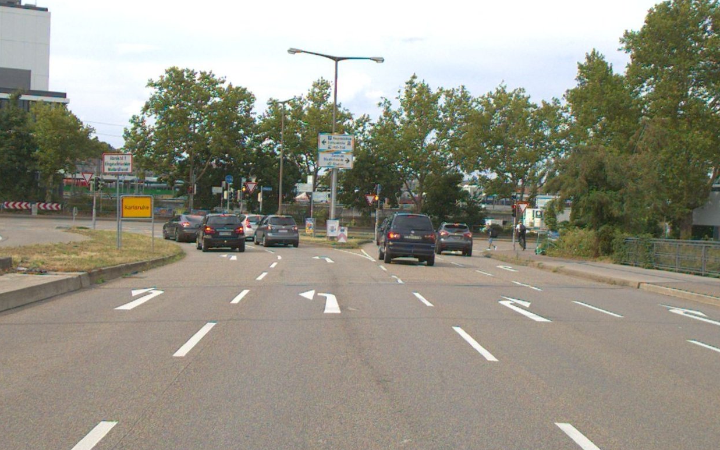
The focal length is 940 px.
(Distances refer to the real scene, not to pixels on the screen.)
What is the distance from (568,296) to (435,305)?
507 cm

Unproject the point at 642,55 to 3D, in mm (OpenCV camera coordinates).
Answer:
(22971, -13165, 76509)

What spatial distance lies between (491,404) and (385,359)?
90.6 inches

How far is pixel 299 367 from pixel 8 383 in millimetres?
2654

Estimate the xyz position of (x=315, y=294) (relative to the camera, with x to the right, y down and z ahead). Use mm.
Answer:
(-818, 1238, 17447)

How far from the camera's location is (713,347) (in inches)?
477

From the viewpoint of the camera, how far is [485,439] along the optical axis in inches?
251

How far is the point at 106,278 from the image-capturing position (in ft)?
65.0

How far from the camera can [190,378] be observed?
8378mm

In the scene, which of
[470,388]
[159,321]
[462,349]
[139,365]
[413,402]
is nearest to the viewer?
[413,402]

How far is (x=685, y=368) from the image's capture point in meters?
10.1

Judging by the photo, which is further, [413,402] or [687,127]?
[687,127]

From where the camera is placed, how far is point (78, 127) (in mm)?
78324

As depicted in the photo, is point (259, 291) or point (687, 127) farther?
point (687, 127)

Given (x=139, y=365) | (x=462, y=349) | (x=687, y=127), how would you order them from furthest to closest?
(x=687, y=127), (x=462, y=349), (x=139, y=365)

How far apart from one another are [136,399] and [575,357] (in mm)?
5071

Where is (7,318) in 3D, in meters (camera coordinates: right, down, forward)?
(-4.79, 1.22, 12.74)

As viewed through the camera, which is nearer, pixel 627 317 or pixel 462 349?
pixel 462 349

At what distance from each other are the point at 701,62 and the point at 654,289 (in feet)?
187

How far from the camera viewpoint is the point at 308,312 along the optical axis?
14241 mm

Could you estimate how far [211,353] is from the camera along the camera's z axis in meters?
9.79

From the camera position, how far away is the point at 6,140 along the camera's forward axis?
7906 centimetres

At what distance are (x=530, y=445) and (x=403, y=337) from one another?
507 cm
